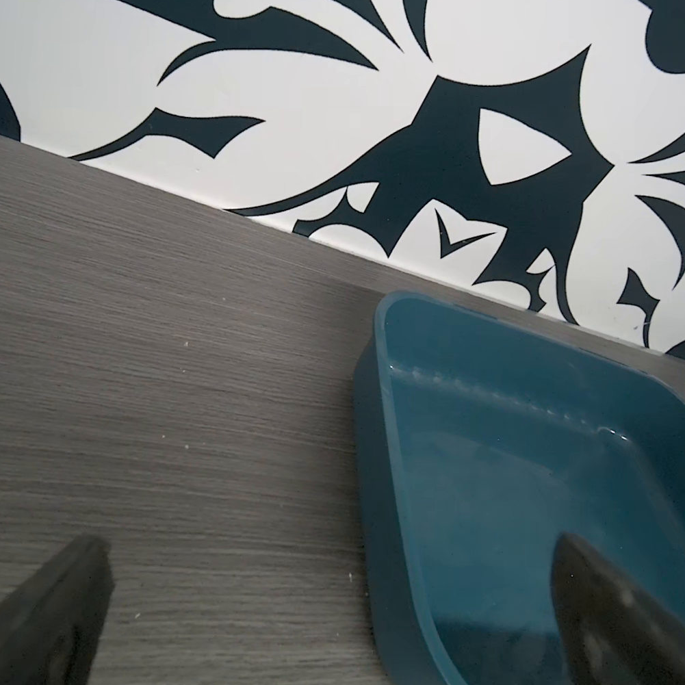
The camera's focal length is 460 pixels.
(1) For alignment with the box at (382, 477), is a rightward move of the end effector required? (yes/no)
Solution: yes
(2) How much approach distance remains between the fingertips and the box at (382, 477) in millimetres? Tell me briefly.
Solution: 121 mm along the approach axis.
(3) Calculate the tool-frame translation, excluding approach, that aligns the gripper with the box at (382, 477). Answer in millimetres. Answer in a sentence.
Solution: Go 35 mm right and 104 mm down.
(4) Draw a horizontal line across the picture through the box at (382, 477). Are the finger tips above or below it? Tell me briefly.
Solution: The finger tips appear below the box at (382, 477) in the picture.
